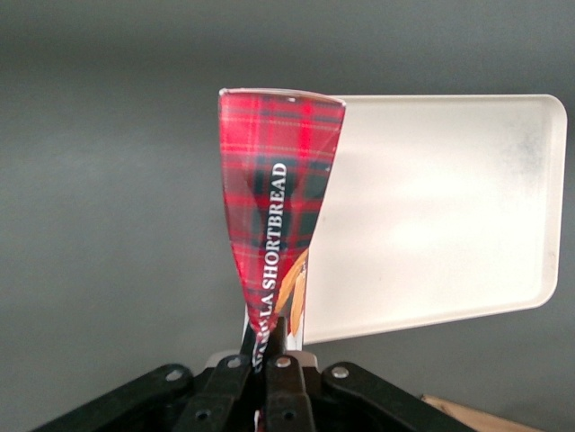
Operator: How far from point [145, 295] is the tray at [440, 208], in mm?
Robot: roughly 348 millimeters
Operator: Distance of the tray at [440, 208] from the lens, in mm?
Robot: roughly 416 millimeters
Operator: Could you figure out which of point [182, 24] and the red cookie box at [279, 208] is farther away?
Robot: point [182, 24]
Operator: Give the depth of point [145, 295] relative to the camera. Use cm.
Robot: roughly 36 centimeters
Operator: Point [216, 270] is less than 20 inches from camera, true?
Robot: yes
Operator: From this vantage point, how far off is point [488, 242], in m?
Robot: roughly 0.44 meters
